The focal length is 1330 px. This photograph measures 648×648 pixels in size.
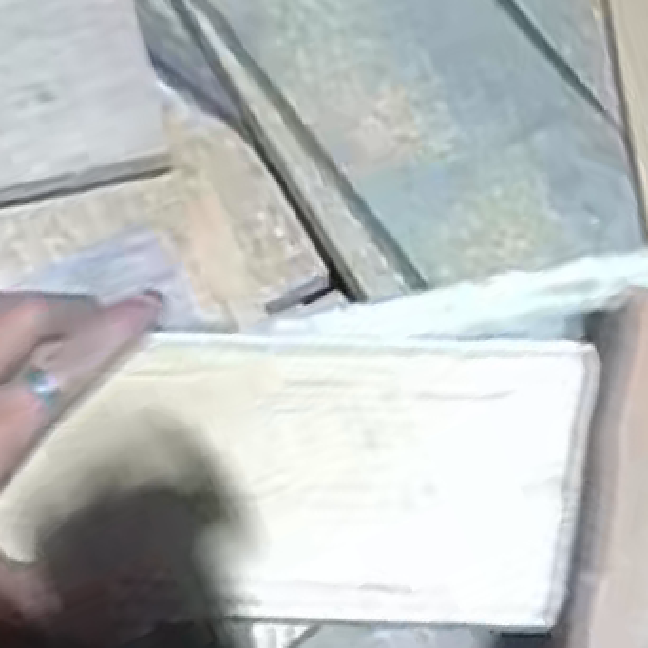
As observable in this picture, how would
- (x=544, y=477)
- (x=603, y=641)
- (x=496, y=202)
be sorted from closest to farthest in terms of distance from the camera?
(x=603, y=641), (x=544, y=477), (x=496, y=202)

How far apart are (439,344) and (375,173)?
0.121 metres

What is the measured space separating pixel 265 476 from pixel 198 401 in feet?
0.122

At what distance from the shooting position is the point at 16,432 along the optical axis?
1.503 ft

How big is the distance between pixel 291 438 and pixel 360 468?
27mm

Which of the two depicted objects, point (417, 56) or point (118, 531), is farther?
point (417, 56)

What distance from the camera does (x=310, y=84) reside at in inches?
23.60

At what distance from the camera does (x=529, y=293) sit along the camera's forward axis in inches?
20.76

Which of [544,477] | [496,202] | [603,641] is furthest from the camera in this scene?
[496,202]

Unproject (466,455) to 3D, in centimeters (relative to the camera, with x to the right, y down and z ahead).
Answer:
(5.1, 4.7, 47.3)

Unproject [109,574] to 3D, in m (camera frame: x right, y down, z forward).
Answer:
(-0.076, 0.089, 0.469)

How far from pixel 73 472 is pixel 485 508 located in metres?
0.148

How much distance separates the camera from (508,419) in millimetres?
477

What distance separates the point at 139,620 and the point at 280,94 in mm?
247

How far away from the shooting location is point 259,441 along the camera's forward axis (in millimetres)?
478

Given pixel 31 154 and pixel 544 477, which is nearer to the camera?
pixel 544 477

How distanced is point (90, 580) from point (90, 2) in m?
0.292

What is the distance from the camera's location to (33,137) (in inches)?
24.26

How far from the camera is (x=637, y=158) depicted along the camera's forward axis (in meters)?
0.587

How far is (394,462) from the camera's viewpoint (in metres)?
0.474

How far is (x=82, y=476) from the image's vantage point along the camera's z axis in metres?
0.477

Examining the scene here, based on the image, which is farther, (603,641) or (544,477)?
(544,477)

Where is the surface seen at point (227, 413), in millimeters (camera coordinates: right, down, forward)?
(-35, 32, 483)
